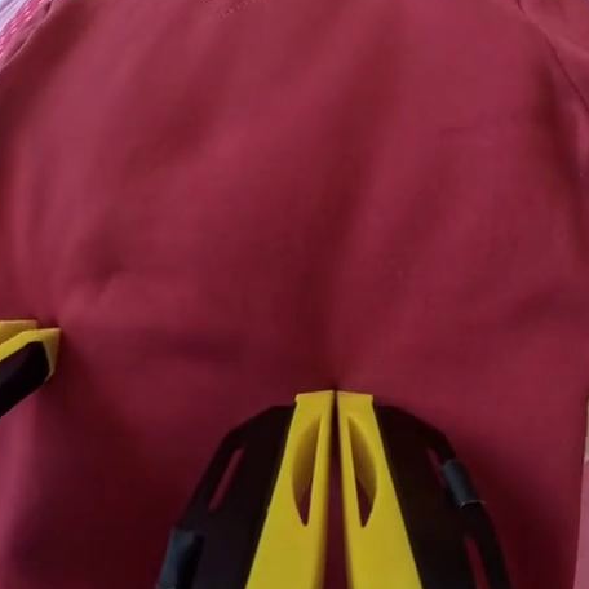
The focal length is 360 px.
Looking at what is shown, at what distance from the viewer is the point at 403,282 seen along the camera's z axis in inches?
5.41

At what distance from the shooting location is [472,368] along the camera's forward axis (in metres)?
0.121

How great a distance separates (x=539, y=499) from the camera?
9.9cm

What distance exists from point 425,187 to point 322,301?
6.4 centimetres

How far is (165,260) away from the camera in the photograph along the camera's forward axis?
0.515 feet

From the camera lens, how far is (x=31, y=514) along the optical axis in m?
0.136

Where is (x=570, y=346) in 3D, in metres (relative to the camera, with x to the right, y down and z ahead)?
(0.103, 0.013, 0.111)

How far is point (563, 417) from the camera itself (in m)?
0.104

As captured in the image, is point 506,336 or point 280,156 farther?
point 280,156

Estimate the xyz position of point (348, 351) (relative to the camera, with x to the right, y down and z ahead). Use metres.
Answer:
(0.021, 0.022, 0.137)

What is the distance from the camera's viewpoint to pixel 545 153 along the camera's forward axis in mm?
127

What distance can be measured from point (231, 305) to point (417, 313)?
7.3 cm

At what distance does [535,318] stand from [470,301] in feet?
0.085

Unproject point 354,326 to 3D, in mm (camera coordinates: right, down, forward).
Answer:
(23, 12, 139)

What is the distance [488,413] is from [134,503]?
0.503 ft

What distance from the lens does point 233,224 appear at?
0.156 m

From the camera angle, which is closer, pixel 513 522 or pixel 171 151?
pixel 513 522

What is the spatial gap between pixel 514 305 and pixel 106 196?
18.9 centimetres

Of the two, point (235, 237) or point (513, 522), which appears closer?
point (513, 522)

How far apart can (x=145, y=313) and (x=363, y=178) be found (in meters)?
0.107

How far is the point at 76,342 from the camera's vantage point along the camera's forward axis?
156mm
